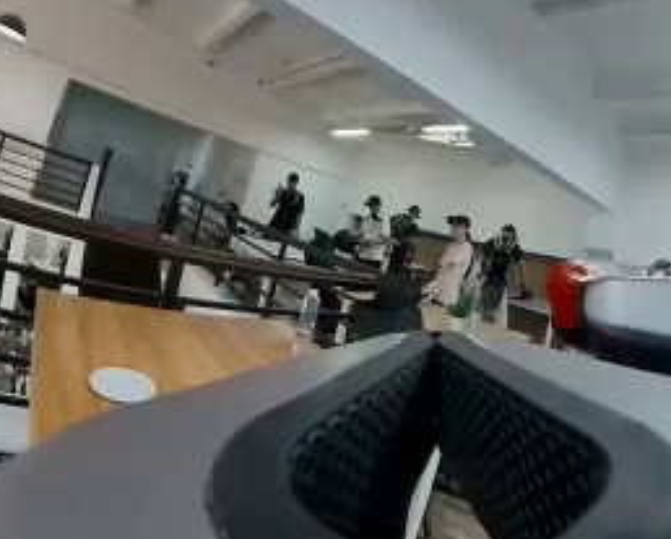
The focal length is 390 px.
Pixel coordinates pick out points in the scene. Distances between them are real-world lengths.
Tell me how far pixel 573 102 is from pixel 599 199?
119.3cm

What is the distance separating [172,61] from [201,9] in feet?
4.245

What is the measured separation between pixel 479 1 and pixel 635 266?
3.557m

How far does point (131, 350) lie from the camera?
3.837ft

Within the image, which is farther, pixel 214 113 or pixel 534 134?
pixel 214 113

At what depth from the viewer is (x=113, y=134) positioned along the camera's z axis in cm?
599.5

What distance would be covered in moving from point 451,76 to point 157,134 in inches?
227.33

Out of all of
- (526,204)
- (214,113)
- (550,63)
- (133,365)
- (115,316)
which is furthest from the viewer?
(214,113)

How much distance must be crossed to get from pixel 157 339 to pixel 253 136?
244.35 inches

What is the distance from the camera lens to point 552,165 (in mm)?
2923

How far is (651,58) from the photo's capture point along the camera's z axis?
8.039ft

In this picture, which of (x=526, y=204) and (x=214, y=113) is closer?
(x=526, y=204)

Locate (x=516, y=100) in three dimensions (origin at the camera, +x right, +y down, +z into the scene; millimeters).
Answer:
(1315, -1209, 2484)

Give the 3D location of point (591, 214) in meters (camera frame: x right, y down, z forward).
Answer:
(3.130, -0.522, 4.189)

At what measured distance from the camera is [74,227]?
1.436 m

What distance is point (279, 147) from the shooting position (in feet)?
23.518

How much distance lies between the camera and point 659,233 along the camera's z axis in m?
3.543

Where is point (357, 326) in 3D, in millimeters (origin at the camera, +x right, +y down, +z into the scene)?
(105, 284, 2027)

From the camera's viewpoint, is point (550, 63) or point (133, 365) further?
point (550, 63)

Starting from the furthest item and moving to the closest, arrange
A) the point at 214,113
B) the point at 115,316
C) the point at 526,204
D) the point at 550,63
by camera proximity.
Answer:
the point at 214,113 → the point at 526,204 → the point at 550,63 → the point at 115,316

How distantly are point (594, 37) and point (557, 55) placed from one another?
399mm

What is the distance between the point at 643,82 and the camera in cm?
279.7

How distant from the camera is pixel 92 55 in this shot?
5.202m
